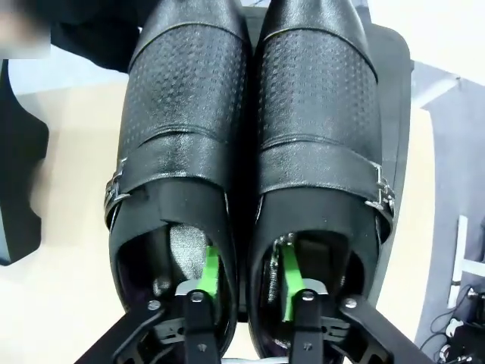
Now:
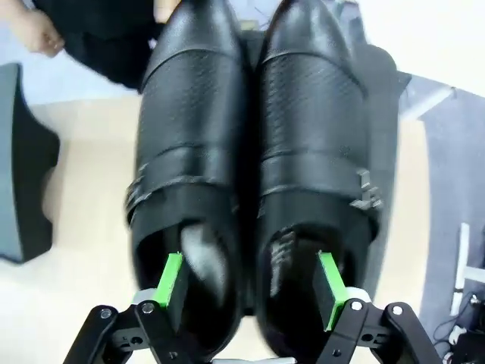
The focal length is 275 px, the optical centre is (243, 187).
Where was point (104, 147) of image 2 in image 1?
[94, 137]
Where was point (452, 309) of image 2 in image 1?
[449, 301]
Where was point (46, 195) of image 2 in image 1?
[34, 189]
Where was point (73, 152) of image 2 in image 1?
[62, 144]
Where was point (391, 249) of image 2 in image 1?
[398, 244]
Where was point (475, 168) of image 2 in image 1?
[473, 161]
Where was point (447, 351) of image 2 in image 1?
[444, 344]
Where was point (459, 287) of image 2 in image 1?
[456, 279]
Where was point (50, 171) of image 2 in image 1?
[38, 163]
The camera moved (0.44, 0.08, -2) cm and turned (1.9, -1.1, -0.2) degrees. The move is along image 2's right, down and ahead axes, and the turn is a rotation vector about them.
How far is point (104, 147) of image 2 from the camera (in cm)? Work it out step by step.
Match in image 1: (94, 137)
Lens distortion: too large to triangulate
Estimated depth ≈ 31.4 cm
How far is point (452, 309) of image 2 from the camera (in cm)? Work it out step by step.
Match in image 1: (449, 301)
Lens distortion: too large to triangulate
Estimated depth ≈ 101.1 cm
